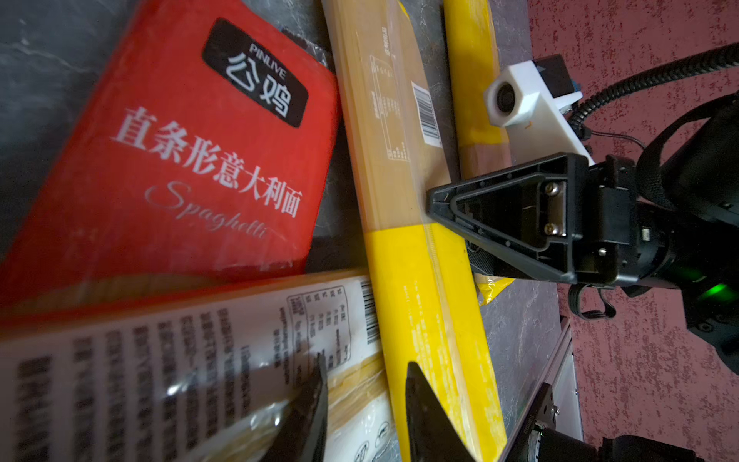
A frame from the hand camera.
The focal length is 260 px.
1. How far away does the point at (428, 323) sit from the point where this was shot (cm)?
~13.3 cm
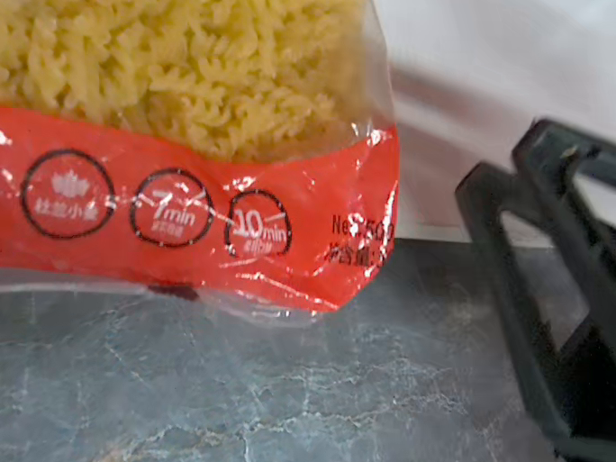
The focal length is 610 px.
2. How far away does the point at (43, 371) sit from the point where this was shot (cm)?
~22.2 cm
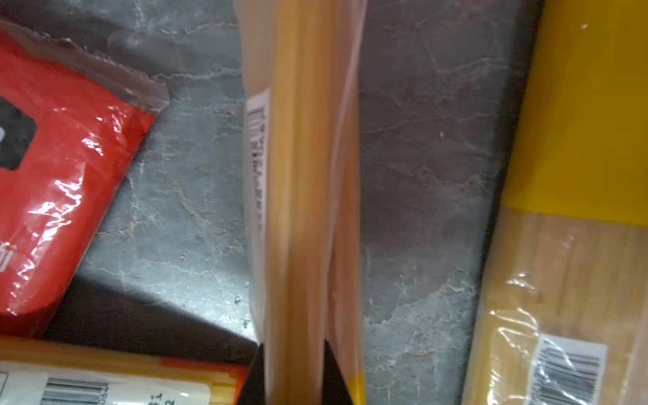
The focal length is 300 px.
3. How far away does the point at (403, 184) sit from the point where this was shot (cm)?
~14.1 cm
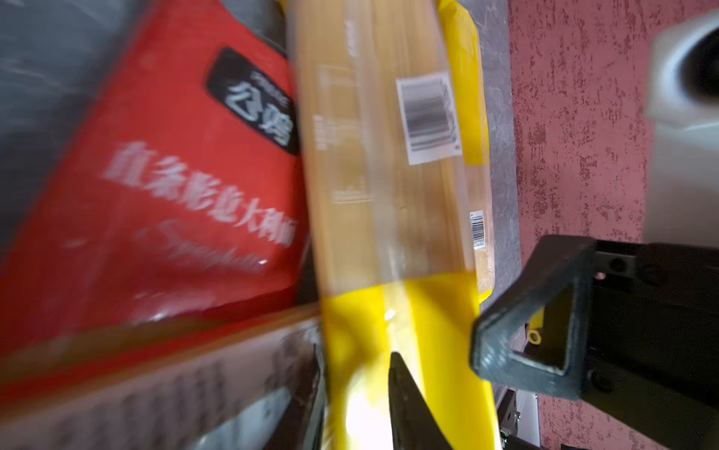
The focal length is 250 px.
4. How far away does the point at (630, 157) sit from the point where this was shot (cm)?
~44.4 cm
